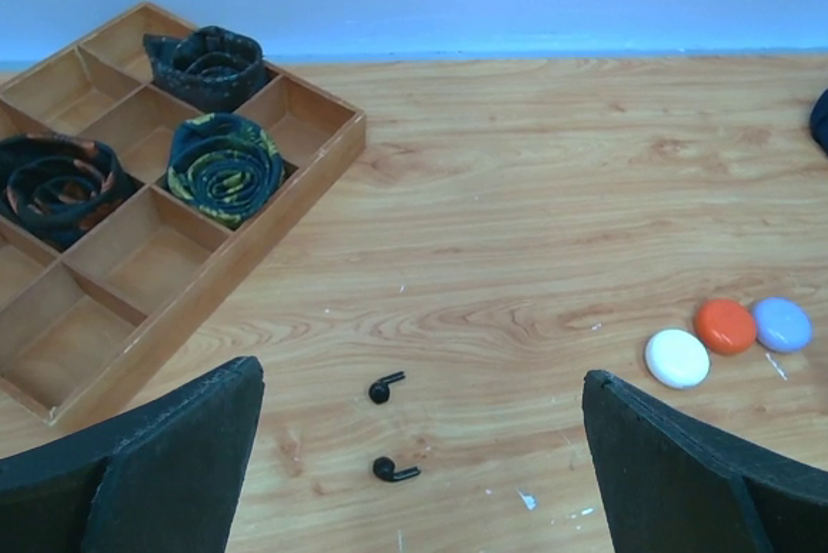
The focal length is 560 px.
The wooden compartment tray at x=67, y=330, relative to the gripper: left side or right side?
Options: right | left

left

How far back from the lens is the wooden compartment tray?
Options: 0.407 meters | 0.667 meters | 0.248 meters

0.407 meters

